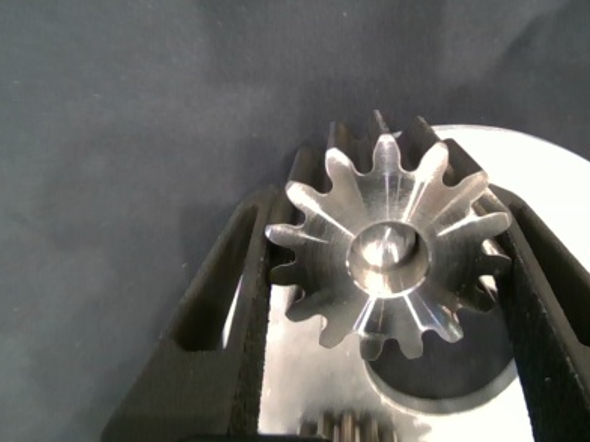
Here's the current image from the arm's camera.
Say the depth of point 217,194.
Answer:
Close to 14.5 centimetres.
Can the camera see the larger gear right now? True or false?
Answer:
True.
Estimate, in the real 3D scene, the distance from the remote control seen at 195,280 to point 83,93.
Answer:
I'd need a view that shows the remote control, and this one doesn't.
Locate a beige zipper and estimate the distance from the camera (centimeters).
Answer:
I can't see the beige zipper here.
